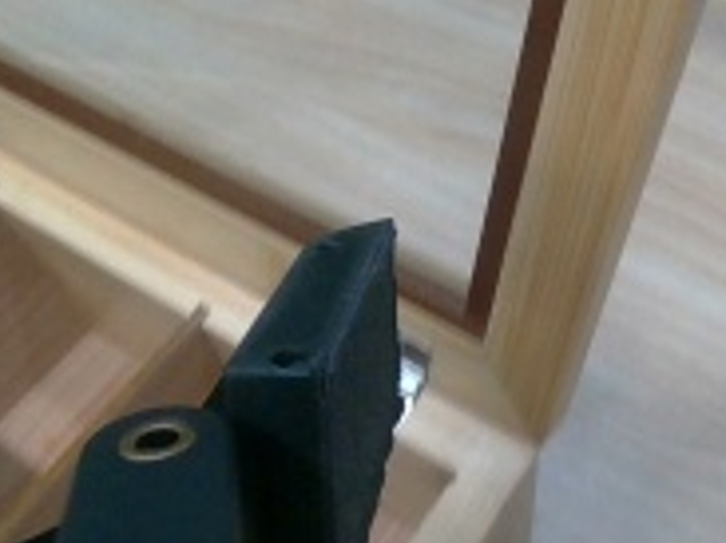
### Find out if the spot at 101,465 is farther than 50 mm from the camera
yes

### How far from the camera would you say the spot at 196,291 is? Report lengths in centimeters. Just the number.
20.1

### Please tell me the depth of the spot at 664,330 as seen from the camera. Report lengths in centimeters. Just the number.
25.8

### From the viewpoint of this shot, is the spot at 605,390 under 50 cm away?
yes

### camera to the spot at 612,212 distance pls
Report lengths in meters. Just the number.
0.139

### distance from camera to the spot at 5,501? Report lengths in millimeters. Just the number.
251

